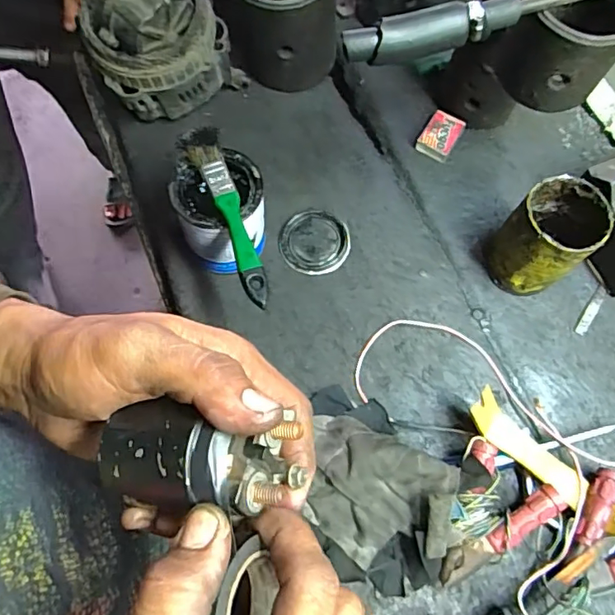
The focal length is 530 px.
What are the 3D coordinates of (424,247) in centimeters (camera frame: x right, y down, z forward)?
(12.7, -6.6, 56.3)

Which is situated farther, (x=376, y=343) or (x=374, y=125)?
(x=374, y=125)

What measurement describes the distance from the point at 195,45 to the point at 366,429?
0.417 metres

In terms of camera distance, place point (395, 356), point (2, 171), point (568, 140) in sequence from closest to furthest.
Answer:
point (395, 356), point (568, 140), point (2, 171)

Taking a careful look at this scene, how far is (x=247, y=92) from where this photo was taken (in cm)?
63.7

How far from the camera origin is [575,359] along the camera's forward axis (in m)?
0.522

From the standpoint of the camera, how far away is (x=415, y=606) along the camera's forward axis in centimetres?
46.1

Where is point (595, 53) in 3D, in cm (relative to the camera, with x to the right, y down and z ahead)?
(21.1, -18.5, 36.8)

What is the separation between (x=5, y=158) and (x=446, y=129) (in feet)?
2.984

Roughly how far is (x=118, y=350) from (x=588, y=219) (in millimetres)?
448

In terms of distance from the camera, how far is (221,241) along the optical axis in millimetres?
487

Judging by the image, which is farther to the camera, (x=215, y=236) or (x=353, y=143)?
(x=353, y=143)

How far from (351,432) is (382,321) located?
0.389 feet

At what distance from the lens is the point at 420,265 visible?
55.7 cm

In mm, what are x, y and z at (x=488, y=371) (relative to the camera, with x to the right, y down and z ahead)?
(181, 63, 522)

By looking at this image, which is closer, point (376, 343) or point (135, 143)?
point (376, 343)

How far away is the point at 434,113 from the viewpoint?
0.602m

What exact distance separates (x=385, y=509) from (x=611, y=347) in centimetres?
28.4

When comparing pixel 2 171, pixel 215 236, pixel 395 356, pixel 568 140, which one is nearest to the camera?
pixel 215 236

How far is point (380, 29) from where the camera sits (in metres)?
0.346

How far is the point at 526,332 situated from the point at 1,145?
103.3 centimetres

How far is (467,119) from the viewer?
0.590m

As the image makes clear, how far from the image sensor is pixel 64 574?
0.290m
